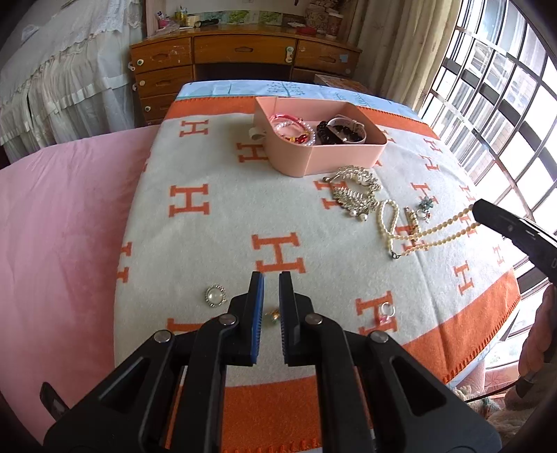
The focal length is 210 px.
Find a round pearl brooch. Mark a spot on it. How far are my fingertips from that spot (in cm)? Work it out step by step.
Where the fingertips would meet: at (272, 274), depth ≈ 13.1 cm
Round pearl brooch: at (216, 296), depth ≈ 17.4 cm
Forward = object depth - fingertip depth = 17.4 - 13.1 = 4.3 cm
Right of the fingertips ≈ -4.9 cm
Down from the fingertips ≈ 3.3 cm
Total distance = √(forward² + right² + down²) = √(4.3² + (-4.9)² + 3.3²) = 7.3 cm
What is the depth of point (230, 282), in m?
0.182
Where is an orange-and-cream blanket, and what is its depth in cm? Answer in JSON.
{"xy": [216, 223], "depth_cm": 21.3}
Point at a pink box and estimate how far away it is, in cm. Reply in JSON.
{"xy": [315, 157], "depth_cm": 24.1}
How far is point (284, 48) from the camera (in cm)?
78.2
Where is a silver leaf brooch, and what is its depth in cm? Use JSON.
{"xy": [355, 192], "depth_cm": 25.0}
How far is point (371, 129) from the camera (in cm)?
29.2
